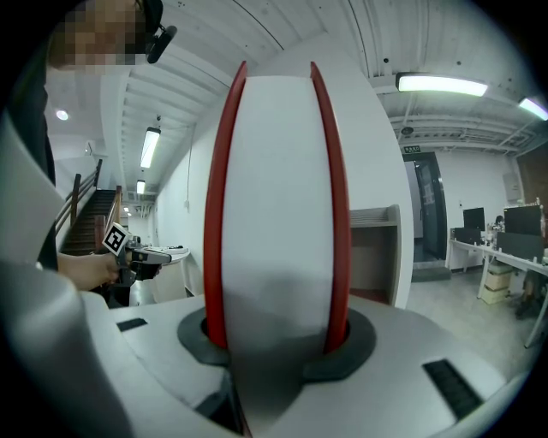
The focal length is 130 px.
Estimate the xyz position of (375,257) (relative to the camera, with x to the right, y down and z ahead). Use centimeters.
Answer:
(38.8, 13.8, 42.2)

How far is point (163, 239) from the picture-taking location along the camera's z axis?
100.30 inches

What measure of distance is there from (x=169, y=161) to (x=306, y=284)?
3639 mm

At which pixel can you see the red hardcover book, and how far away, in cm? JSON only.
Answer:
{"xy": [278, 214], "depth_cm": 5.8}

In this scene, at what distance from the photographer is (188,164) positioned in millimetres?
1551

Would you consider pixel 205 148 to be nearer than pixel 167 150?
Yes

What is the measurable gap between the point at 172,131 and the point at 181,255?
6.412 ft

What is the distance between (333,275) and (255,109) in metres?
0.102

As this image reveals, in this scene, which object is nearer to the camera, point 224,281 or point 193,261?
point 224,281

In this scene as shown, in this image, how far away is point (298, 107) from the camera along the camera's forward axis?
2.48 inches

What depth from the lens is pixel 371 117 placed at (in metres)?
0.397

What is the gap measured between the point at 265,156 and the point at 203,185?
1.458 meters

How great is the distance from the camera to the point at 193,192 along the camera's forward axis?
1411 mm

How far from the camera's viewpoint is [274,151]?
0.061 m

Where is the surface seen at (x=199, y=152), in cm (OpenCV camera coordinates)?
(-93.4, -85.4, 135.8)

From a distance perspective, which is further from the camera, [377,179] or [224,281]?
[377,179]

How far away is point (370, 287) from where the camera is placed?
42.5 cm

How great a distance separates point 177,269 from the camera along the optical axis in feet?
3.471
